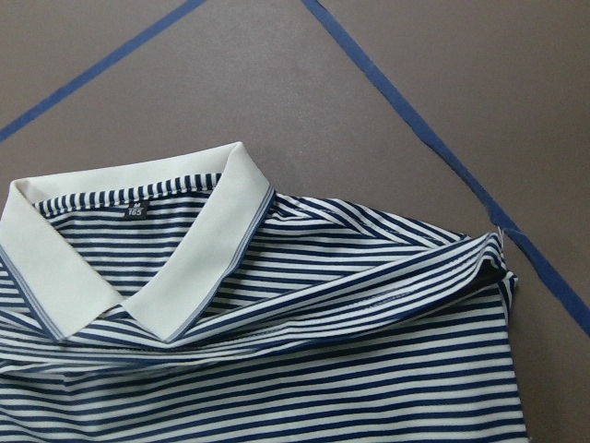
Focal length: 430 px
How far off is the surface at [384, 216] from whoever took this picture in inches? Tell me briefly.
The camera is 10.1 inches from the surface at [384, 216].
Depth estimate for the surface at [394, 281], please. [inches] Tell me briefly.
Roughly 9.6 inches.
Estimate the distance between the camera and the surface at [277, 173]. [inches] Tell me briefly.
I'd estimate 11.0 inches.
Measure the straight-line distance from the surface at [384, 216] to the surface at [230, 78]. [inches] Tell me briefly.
Around 5.8 inches, point to point.
